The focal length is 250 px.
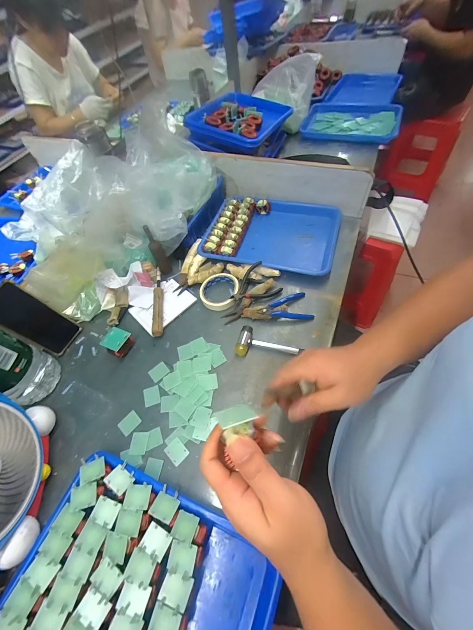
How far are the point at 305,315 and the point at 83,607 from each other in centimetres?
53.8

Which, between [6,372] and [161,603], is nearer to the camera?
[161,603]

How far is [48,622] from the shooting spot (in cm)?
30.7

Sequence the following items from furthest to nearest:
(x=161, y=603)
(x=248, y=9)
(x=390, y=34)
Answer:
1. (x=390, y=34)
2. (x=248, y=9)
3. (x=161, y=603)

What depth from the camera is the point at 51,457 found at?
450mm

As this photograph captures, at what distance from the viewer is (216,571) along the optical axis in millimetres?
344

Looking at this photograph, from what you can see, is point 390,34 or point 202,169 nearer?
point 202,169

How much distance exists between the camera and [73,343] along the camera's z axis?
0.574m

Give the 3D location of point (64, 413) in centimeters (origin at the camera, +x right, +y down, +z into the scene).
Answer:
(-33.5, 19.1, 49.2)

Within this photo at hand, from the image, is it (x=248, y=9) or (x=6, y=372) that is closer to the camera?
(x=6, y=372)

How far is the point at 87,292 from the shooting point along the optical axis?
23.35 inches

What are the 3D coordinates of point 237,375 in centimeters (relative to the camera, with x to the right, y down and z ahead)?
(0.2, 11.8, 49.1)

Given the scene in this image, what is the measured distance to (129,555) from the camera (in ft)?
1.108

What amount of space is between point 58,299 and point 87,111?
44.69 inches

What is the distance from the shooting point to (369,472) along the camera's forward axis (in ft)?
1.045

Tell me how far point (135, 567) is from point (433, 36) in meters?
2.387

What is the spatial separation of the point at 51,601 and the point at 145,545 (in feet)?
0.404

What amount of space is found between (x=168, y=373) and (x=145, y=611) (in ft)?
1.037

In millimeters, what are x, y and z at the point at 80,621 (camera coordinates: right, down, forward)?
(-188, 368, 304)

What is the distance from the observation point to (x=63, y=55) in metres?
1.093

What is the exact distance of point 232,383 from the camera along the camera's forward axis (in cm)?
48.3

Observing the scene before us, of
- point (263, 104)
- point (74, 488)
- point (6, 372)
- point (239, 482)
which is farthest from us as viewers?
point (263, 104)

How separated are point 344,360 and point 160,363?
36.1 centimetres
